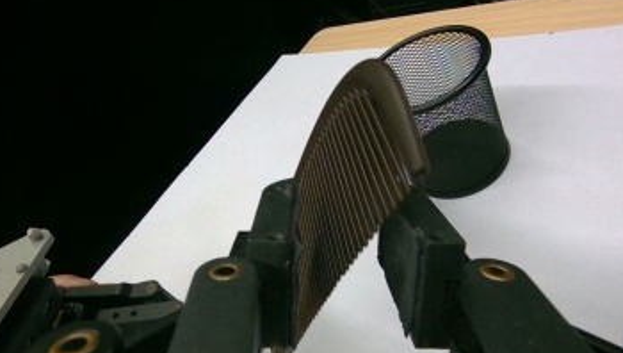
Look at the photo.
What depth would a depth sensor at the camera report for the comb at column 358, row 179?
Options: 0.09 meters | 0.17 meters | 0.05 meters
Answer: 0.09 meters
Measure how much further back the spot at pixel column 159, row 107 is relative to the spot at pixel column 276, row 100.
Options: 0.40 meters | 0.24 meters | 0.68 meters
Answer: 0.68 meters
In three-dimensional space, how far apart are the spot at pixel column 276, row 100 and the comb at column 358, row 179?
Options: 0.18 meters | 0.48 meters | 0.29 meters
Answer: 0.48 meters
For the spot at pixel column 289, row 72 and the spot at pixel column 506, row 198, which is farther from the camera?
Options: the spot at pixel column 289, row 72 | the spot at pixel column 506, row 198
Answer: the spot at pixel column 289, row 72
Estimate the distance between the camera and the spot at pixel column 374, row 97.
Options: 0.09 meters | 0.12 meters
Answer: 0.09 meters
